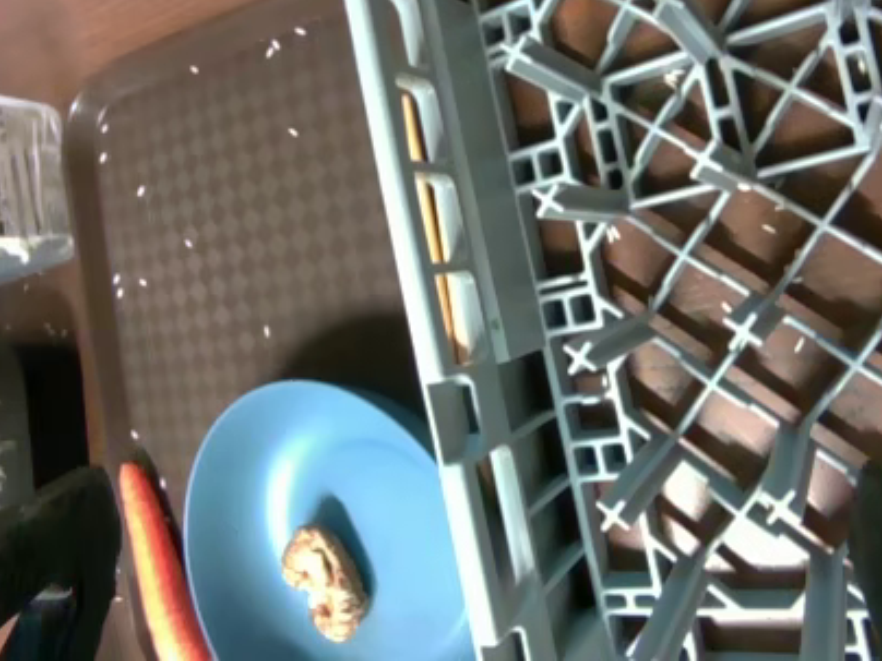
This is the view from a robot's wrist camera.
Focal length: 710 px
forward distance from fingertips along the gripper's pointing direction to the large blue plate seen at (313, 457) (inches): 9.6
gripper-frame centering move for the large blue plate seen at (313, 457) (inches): 3.9 to the left / 7.6 down
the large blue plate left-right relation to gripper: left
